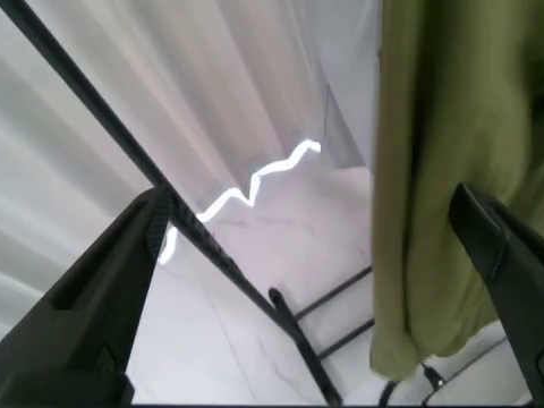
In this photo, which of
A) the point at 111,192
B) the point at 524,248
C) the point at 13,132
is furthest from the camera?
the point at 111,192

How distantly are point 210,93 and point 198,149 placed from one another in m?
0.23

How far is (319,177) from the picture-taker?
1.44m

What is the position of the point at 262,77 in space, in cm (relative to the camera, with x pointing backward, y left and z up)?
(-121.7, 3.1, 41.7)

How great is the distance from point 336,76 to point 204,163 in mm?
892

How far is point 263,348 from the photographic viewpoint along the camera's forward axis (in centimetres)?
114.3

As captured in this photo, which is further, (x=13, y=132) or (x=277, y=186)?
(x=277, y=186)

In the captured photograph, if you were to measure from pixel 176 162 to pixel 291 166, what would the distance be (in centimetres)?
46.1

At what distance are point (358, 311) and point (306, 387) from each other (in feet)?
0.87

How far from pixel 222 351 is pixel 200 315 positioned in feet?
0.53

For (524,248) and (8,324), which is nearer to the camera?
(524,248)

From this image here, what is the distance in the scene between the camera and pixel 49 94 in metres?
1.02

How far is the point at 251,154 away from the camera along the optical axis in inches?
55.71

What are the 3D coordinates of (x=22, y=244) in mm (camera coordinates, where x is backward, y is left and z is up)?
(-1226, 823, -133)

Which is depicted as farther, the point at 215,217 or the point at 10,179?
the point at 215,217

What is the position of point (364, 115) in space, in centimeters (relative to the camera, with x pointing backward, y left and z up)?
(-61.5, -15.5, 14.9)

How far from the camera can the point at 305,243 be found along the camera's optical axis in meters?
1.31

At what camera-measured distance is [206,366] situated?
1.17 meters

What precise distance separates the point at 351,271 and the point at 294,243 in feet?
0.78

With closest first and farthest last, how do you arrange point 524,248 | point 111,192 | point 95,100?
point 524,248, point 95,100, point 111,192

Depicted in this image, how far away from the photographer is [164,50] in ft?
3.33

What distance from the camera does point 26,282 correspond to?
1.28 m

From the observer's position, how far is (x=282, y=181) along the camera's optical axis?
1486mm
